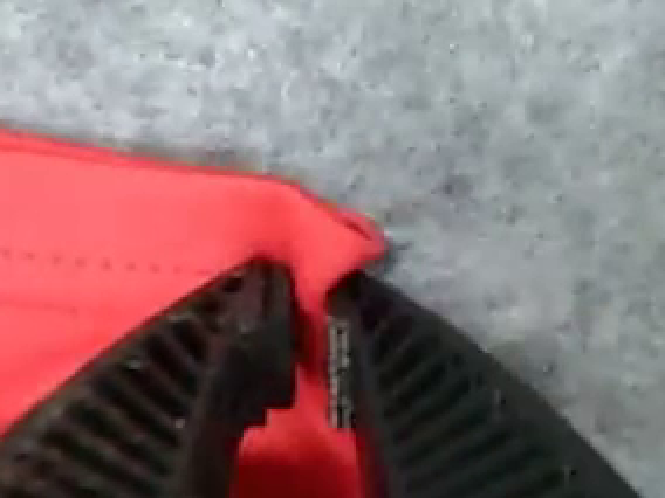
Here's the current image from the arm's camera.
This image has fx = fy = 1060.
### What is the distance between the camera and the spot at pixel [94, 372], in millimeters? Digits only.
107

### 100 millimeters: is the spot at pixel [539, 342] farther than that from the camera?
yes

### Estimate depth: the spot at pixel [195, 143]. Use millimeters. Digits only.
118

### what is distance of the spot at pixel [59, 312] to the camera
Use millimeters. Digits only.
123

### What distance separates the spot at pixel [513, 300] from the camera, in millimeters? Digits only.
123

### How far is the spot at pixel [371, 312] from where the picture was taken, in millimeters? Digits only.
117

### Does the spot at pixel [642, 251] sit beyond the 300 millimeters mark from the camera?
no

### Distance between the spot at pixel [642, 251] and the spot at pixel [371, 312] please
Use millimeters. Digits only.
32

